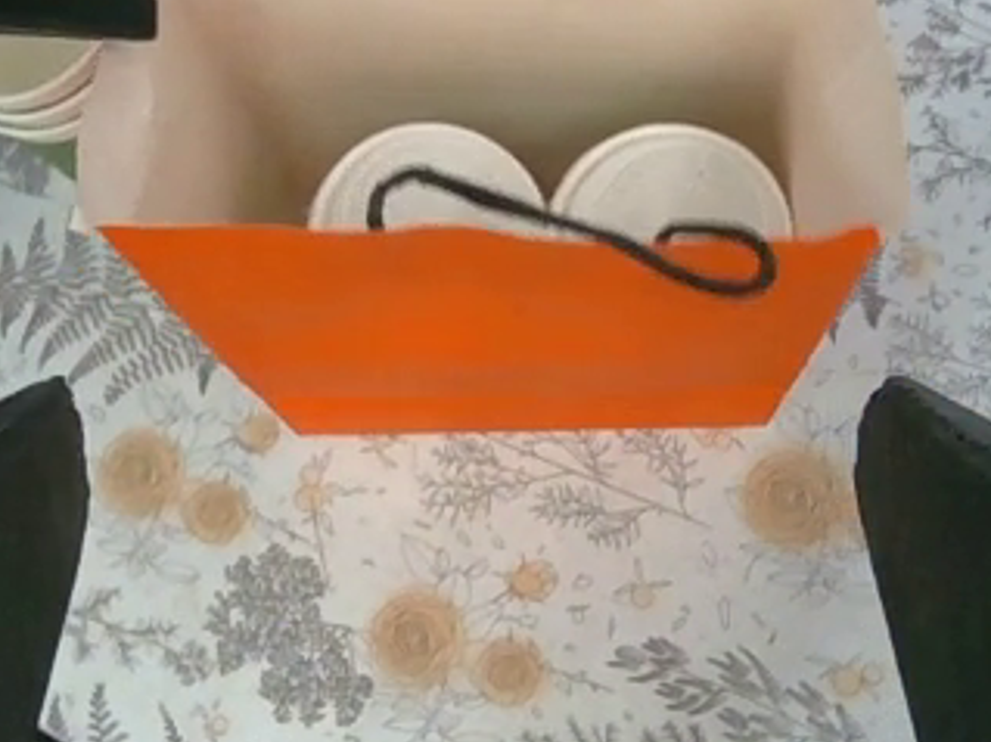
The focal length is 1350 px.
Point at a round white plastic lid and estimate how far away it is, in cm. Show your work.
Position in the image: (660, 175)
Edge pixels: (560, 185), (774, 180)
Apparent size = sqrt((774 - 560)^2 + (185 - 180)^2) = 214 px
Real size ≈ 7.6 cm
Distance = focal length * real size / apparent size = 1350 * 7.6 / 214 = 47.9 cm
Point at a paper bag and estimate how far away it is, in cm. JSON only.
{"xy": [548, 4], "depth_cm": 44.9}
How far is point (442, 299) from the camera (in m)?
0.396
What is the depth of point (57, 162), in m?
0.602
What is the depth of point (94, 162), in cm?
37.7
